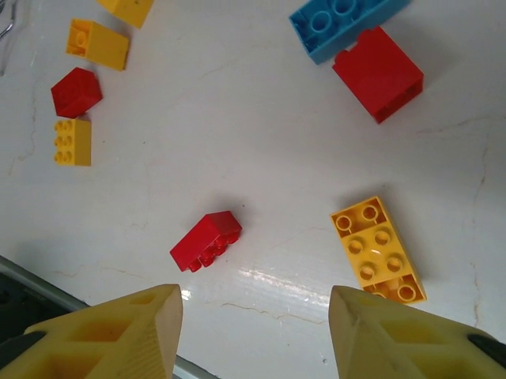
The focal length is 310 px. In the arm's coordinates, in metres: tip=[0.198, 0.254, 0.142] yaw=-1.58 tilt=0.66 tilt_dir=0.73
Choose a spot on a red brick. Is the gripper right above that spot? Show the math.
Red brick: at (207, 241)
Where the gripper would land: (337, 244)
Gap right in the image ≈ -0.090 m
Gap up in the image ≈ -0.004 m
Image right, in the arm's axes = (cos(yaw), sin(yaw)) = (cos(-1.58), sin(-1.58)) = (-0.009, -1.000)
Image up, in the arm's axes = (-sin(yaw), cos(yaw)) = (1.000, -0.009)
Move = gap right * image right + gap up * image up = -0.090 * (-0.009, -1.000) + (-0.004) * (1.000, -0.009) = (-0.003, 0.090) m
New position = tip + move = (0.198, 0.254) + (-0.003, 0.090) = (0.195, 0.344) m
Length of the move = sqrt((-0.003)^2 + 0.090^2) = 0.090 m
Lined up (within 0.02 m)? 0.090 >= 0.02, so no
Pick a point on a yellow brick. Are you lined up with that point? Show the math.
Yellow brick: at (378, 250)
Where the gripper would land: (337, 244)
Gap right in the image ≈ 0.023 m
Gap up in the image ≈ -0.002 m
Image right, in the arm's axes = (cos(yaw), sin(yaw)) = (cos(-1.58), sin(-1.58)) = (-0.009, -1.000)
Image up, in the arm's axes = (-sin(yaw), cos(yaw)) = (1.000, -0.009)
Move = gap right * image right + gap up * image up = 0.023 * (-0.009, -1.000) + (-0.002) * (1.000, -0.009) = (-0.002, -0.023) m
New position = tip + move = (0.198, 0.254) + (-0.002, -0.023) = (0.196, 0.231) m
Length of the move = sqrt((-0.002)^2 + (-0.023)^2) = 0.023 m
Lined up (within 0.02 m)? 0.023 >= 0.02, so no
